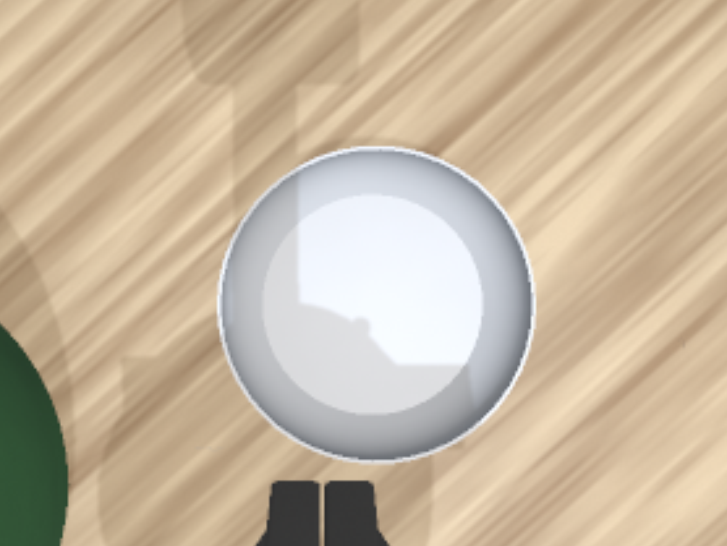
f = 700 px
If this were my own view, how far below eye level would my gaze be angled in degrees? 86°
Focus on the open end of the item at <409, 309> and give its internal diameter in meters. 0.089 m
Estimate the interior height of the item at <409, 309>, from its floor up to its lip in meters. 0.018 m
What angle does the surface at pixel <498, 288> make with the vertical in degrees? 41°
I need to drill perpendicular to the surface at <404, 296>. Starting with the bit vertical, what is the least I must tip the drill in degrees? 0°
